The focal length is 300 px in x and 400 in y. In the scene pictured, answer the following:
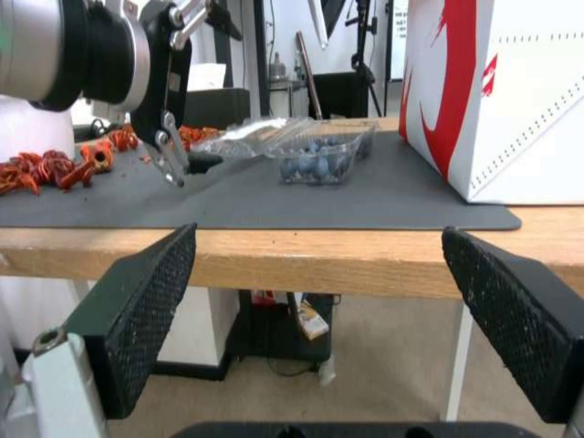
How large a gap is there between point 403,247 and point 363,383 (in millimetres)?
1032

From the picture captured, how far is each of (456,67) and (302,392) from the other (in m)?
1.01

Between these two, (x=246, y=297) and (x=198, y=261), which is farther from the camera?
(x=246, y=297)

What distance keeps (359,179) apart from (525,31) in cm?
16.3

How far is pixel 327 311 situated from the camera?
4.318 ft

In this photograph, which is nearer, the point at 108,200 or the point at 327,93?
the point at 108,200

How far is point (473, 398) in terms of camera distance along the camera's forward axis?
1008mm

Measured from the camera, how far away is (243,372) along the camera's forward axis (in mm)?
1170

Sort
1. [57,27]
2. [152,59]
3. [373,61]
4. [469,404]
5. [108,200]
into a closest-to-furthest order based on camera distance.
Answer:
[57,27] < [152,59] < [108,200] < [469,404] < [373,61]

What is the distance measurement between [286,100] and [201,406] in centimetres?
136.9

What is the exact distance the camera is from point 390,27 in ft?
7.35

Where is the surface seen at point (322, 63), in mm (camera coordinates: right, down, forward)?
(260, -1068, 2655)

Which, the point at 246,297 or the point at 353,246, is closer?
the point at 353,246

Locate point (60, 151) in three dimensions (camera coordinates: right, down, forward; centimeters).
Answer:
(-35.4, -7.9, 44.2)

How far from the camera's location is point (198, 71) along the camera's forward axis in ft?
2.58

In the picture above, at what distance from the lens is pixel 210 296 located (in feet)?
3.56

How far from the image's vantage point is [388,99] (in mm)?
2651

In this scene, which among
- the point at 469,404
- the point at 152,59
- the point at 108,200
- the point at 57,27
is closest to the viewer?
the point at 57,27

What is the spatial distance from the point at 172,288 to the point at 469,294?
101 mm

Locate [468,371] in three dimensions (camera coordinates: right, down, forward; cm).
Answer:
(65.5, 42.4, 109.9)

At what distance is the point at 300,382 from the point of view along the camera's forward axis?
112.1 centimetres

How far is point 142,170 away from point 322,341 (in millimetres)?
941

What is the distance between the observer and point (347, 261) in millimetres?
192
